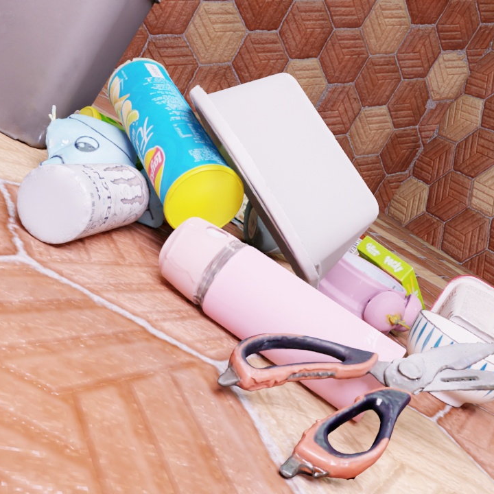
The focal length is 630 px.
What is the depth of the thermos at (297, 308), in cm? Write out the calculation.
Edges: (168, 236), (380, 385)
Physical size across the line of sight ≈ 20.5 cm
Apparent size = √((380 - 168)² + (385 - 236)²) = 259 px
Distance = focal length × physical size / apparent size = 630 × 20.5 / 259 = 49.9 cm
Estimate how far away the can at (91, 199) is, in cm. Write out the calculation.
Edges: (16, 203), (148, 203)
Physical size across the line of sight ≈ 10.9 cm
Apparent size = 148 - 16 = 132 px
Distance = focal length × physical size / apparent size = 630 × 10.9 / 132 = 52.0 cm
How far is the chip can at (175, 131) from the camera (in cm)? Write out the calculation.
Edges: (140, 57), (220, 227)
Physical size across the line of sight ≈ 17.9 cm
Apparent size = √((220 - 140)² + (227 - 57)²) = 188 px
Distance = focal length × physical size / apparent size = 630 × 17.9 / 188 = 60.0 cm
